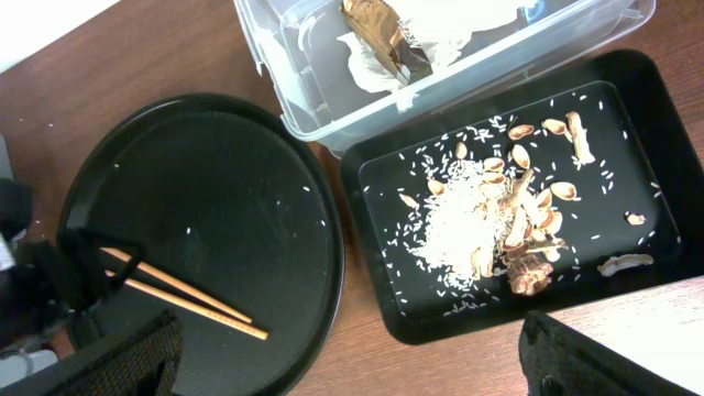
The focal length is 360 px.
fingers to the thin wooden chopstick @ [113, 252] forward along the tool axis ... 29.3 centimeters
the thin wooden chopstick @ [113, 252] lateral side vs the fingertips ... Left
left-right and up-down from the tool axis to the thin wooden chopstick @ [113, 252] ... Left: 29.0 centimeters and down: 17.0 centimeters
